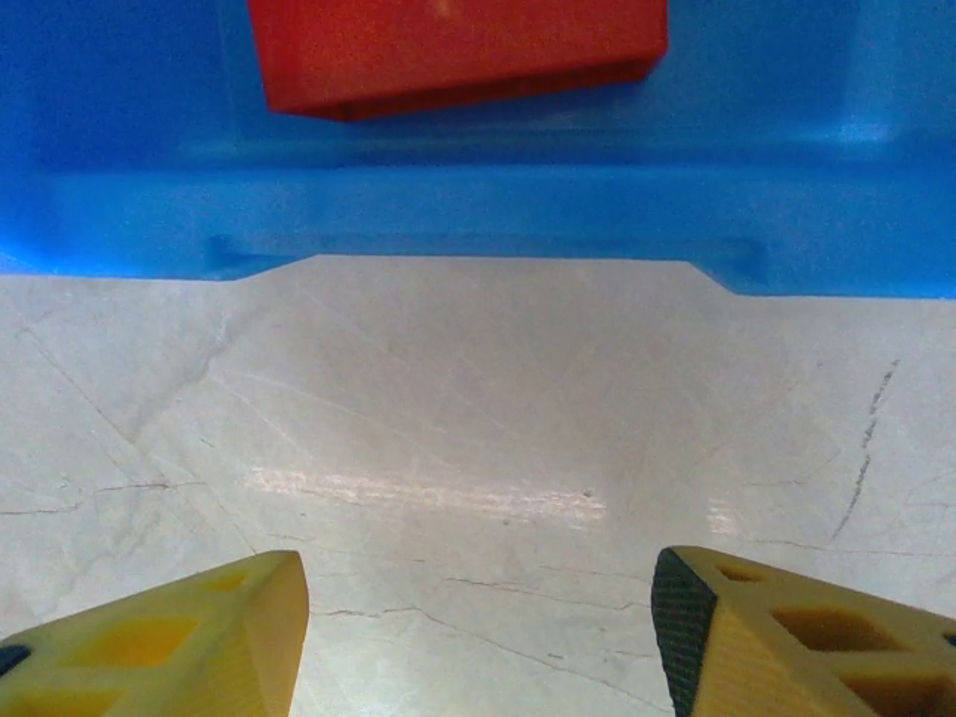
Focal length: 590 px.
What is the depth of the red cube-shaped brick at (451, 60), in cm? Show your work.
Actual size ≈ 6.2 cm
Edge pixels: (260, 60), (656, 60)
Size in pixels = 656 - 260 = 396 px
Depth = focal length * actual size / size in pixels = 590 * 6.2 / 396 = 9.2 cm
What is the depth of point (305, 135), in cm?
12.9
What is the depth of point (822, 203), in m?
0.067
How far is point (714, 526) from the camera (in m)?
0.144
